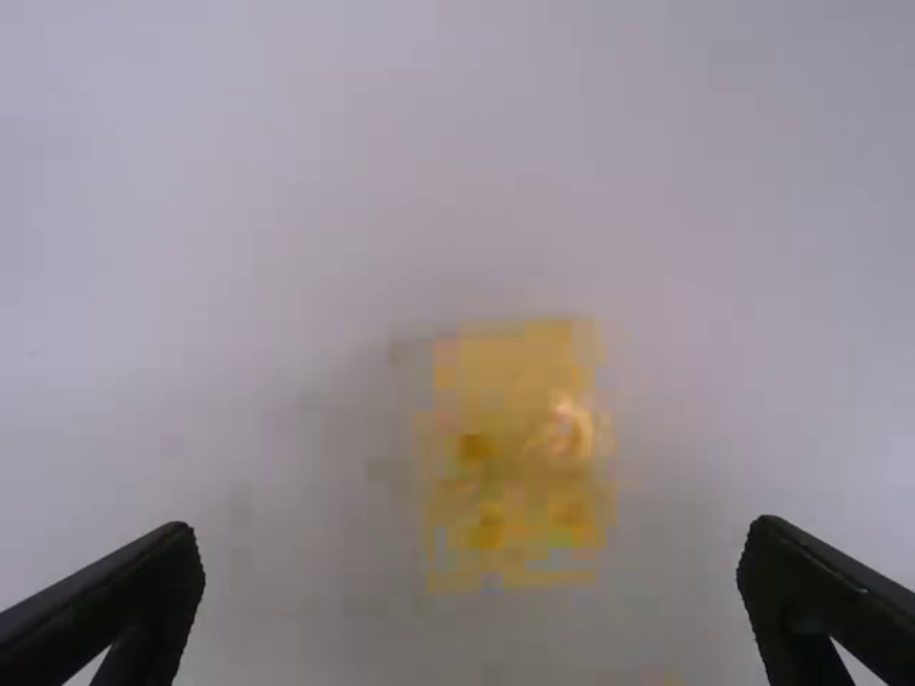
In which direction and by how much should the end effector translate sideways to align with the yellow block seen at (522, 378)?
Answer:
Right: 1.2 centimeters.
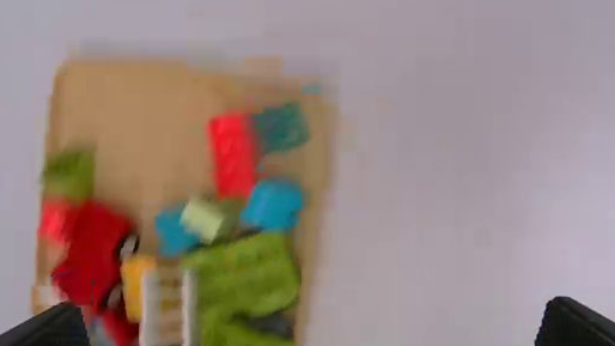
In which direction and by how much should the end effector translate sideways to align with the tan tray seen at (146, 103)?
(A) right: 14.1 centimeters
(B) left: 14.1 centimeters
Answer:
(B) left: 14.1 centimeters
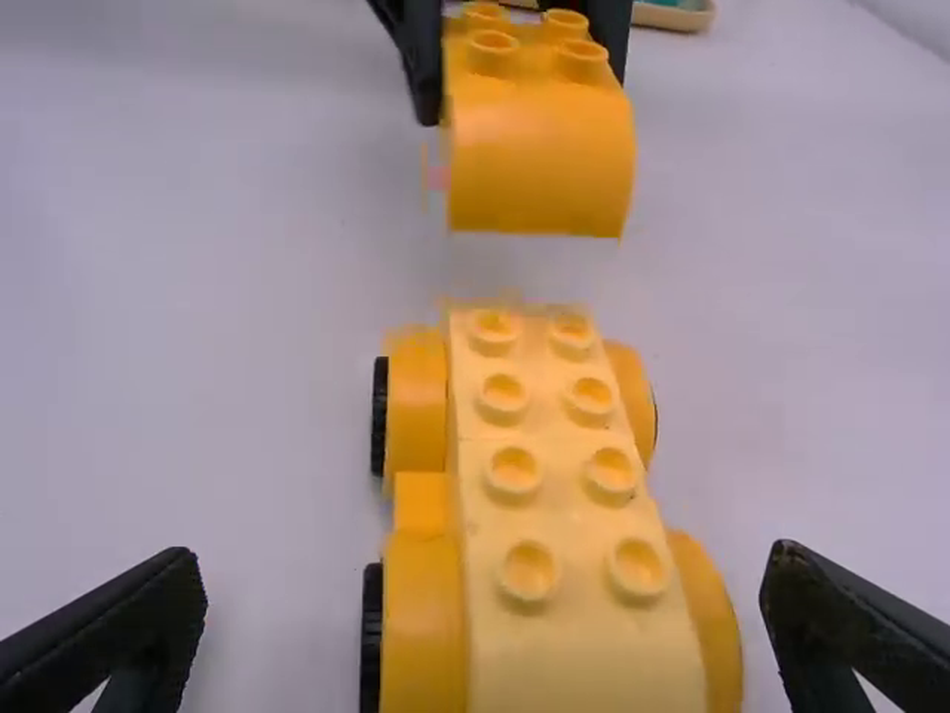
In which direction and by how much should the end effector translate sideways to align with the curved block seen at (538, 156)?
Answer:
Right: 1.0 centimeters.
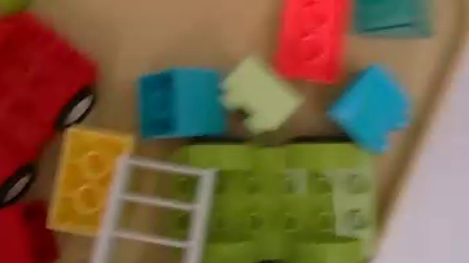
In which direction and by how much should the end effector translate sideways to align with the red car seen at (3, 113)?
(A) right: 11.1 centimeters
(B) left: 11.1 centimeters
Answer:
(B) left: 11.1 centimeters
